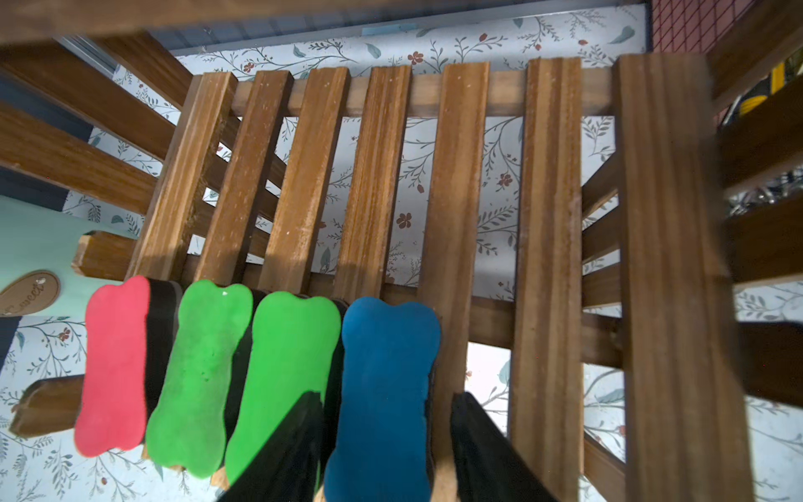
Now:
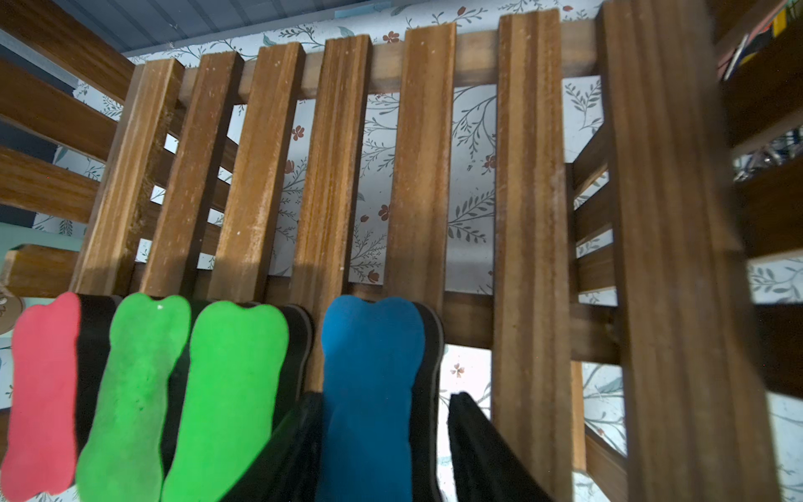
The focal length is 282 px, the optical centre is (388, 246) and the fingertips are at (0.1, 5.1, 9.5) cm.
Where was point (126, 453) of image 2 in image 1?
[192, 417]
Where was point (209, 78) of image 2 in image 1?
[263, 92]
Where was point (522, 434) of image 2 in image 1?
[536, 421]
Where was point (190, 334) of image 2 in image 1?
[252, 318]
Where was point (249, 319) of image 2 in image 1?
[306, 308]
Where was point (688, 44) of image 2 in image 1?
[691, 98]
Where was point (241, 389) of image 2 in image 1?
[298, 367]
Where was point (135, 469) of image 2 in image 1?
[200, 431]
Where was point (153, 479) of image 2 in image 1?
[217, 441]
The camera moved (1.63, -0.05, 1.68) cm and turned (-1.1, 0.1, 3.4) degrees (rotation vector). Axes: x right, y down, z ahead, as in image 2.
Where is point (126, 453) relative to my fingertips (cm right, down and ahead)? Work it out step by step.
Match in image 1: (192, 417)
Lens distortion: small
Without the rotation = (192, 417) rotated by (1.1, -0.1, -3.4) degrees = (204, 421)
Disparity in x = 204 - 126 = 78 px
Pixels from centre = 204 - 388 = -184 px
Depth = (focal length * move right - pixels from centre * move ahead) / disparity = (282 * 1.63 - (-184) * 1.68) / 78 = (459.66 - (-309.12)) / 78 = 768.78 / 78 = 9.9 cm
Right of the camera ≈ -9.2 cm
Down from the camera ≈ 6.8 cm
From the fingertips = (right, down, depth) - fingertips = (-9.2, 6.8, 9.9) - (0.1, 5.1, 9.5) = (-9.3, 1.7, 0.4) cm
Between the fingers? no
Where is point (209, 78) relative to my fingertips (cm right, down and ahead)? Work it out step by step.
Match in image 1: (263, 92)
Lens distortion: small
Without the rotation = (263, 92) rotated by (1.1, -0.1, -3.4) degrees = (252, 93)
Disparity in x = 252 - 209 = 43 px
Pixels from centre = 252 - 388 = -136 px
Depth = (focal length * move right - pixels from centre * move ahead) / disparity = (282 * 1.63 - (-136) * 1.68) / 43 = (459.66 - (-228.48)) / 43 = 688.14 / 43 = 16.0 cm
Right of the camera ≈ -10.2 cm
Down from the camera ≈ -8.9 cm
From the fingertips = (right, down, depth) - fingertips = (-10.2, -8.9, 16.0) - (0.1, 5.1, 9.5) = (-10.3, -14.0, 6.5) cm
Between the fingers? no
